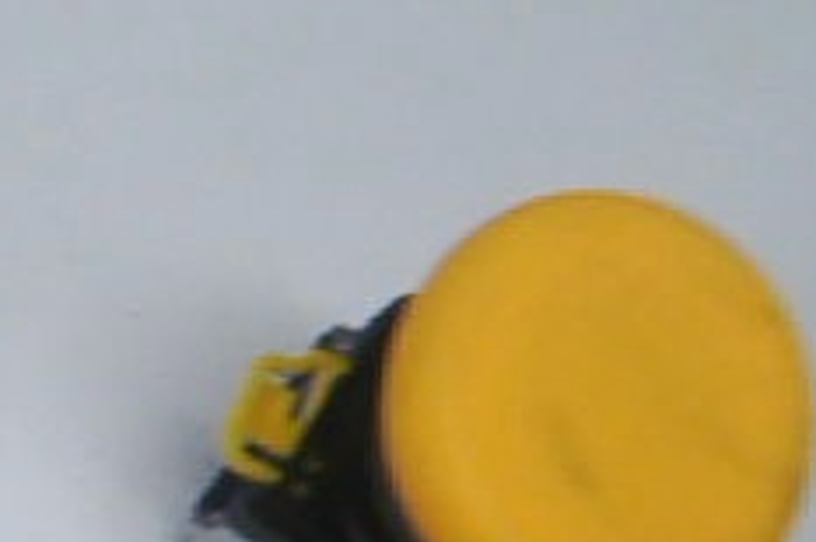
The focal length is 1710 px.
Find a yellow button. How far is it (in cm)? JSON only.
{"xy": [593, 400], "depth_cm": 14.0}
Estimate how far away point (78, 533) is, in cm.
20.1
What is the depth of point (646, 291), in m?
0.143
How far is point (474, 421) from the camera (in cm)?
13.7
